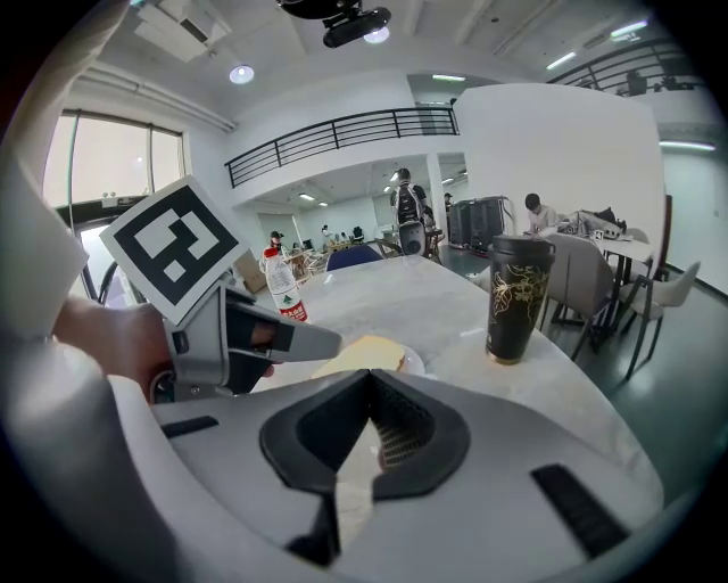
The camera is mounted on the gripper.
Give the depth of the bread at (x=366, y=356) relative to the camera.

~284 mm.

Say the depth of the spot at (x=388, y=132).

~3288 mm.

I'd like to know which is nearer the camera: the spot at (x=314, y=141) or the spot at (x=236, y=376).

The spot at (x=236, y=376).

